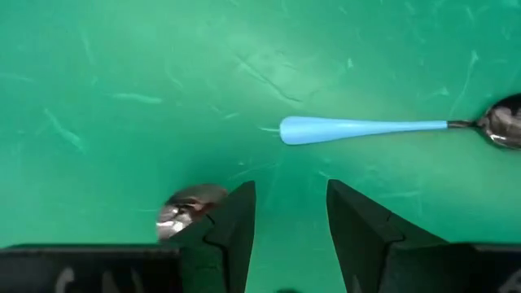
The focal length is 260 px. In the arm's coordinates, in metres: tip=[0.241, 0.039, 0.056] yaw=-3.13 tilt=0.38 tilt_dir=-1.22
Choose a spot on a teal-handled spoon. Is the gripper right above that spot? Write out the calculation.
Teal-handled spoon: pixel (362, 129)
Where the gripper would land: (291, 173)
Gap right in the picture ≈ 0.046 m
Gap up in the picture ≈ 0.030 m
Picture right, in the arm's axes = (cos(yaw), sin(yaw)) = (cos(-3.13), sin(-3.13)) = (-1.000, -0.012)
Picture up, in the arm's axes = (-sin(yaw), cos(yaw)) = (0.012, -1.000)
Move = gap right · picture right + gap up · picture up = 0.046 · (-1.000, -0.012) + 0.030 · (0.012, -1.000) = (-0.046, -0.031) m
Goal = tip + move = (0.241, 0.039) + (-0.046, -0.031) = (0.195, 0.008) m
Length of the move = √((-0.046)² + (-0.031)²) = 0.055 m
Lined up (within 0.02 m)? 0.055 ≥ 0.02, so no
